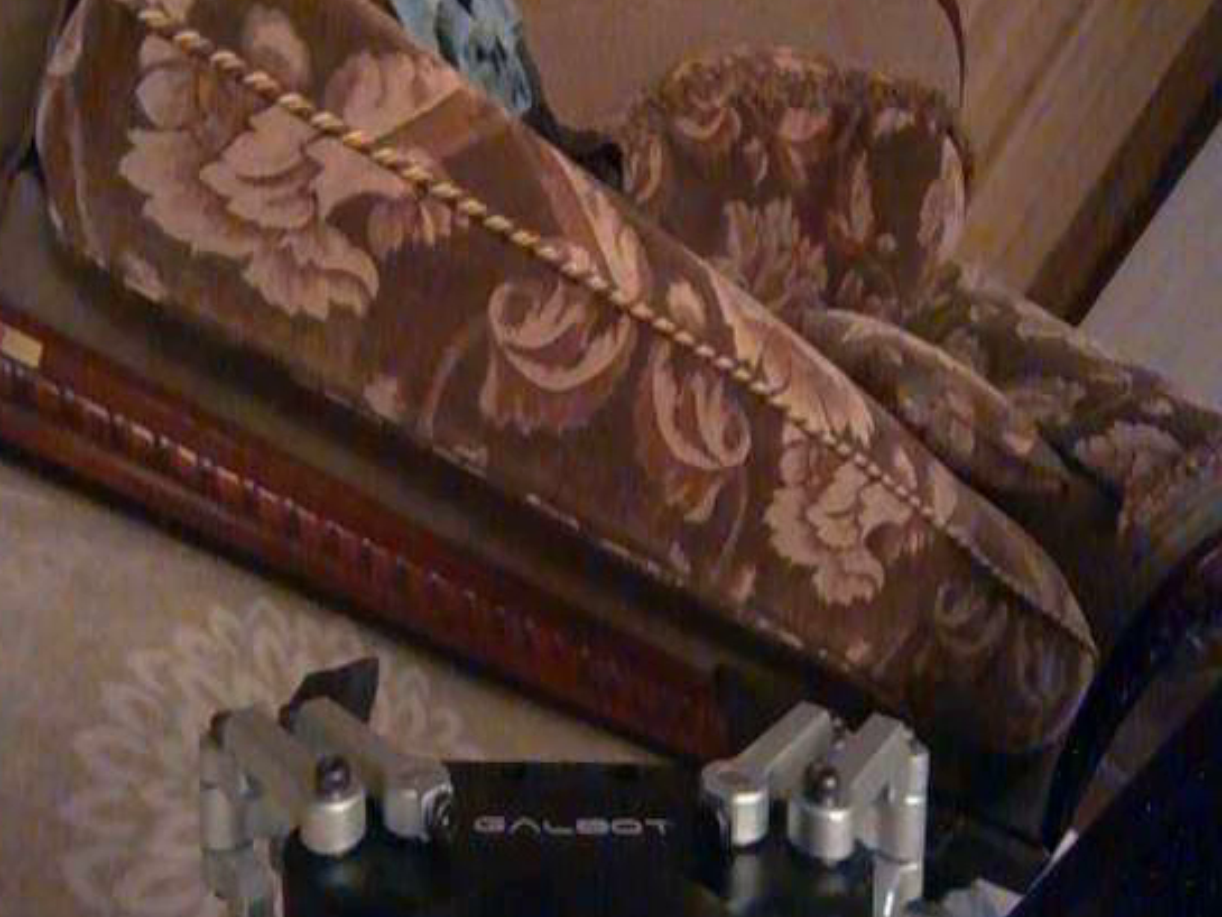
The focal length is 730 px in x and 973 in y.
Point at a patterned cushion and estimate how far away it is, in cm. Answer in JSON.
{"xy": [263, 160], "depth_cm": 52.5}
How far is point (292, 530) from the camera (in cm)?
71.4
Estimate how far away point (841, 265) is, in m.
1.388
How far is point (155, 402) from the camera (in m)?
0.651
